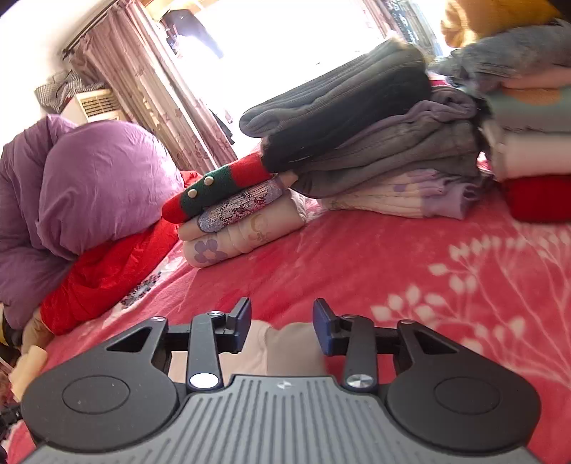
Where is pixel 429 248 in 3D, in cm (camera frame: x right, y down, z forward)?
(13.8, 0.7, 22.2)

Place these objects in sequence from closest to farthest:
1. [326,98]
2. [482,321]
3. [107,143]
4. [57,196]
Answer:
[482,321] → [326,98] → [57,196] → [107,143]

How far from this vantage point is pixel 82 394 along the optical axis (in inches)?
1.59

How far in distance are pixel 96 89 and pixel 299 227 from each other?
231.3 cm

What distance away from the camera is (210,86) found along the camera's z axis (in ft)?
7.57

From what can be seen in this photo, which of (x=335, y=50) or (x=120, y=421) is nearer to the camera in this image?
(x=120, y=421)

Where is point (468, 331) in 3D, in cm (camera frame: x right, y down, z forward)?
(12.8, 6.2, 14.0)

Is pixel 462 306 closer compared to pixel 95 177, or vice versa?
pixel 462 306

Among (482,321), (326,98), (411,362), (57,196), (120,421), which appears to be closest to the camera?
(120,421)

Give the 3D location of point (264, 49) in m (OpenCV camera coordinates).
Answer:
(-0.198, -2.296, 2.592)

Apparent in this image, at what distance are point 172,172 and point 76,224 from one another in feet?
1.22

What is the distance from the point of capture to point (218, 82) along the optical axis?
2.42 metres

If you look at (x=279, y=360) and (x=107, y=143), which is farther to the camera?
(x=107, y=143)

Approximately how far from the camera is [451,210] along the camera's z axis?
8.96 inches

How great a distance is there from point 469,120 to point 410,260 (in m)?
0.15

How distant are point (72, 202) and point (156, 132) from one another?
5.565 ft

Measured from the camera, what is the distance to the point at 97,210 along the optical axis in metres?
0.51

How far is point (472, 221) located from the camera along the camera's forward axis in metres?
0.21

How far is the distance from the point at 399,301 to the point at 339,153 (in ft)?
0.59

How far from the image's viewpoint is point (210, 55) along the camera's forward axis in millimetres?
2196

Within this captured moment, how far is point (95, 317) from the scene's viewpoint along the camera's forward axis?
0.51 meters

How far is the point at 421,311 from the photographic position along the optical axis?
6.83 inches

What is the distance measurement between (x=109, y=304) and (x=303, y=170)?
20.82 inches
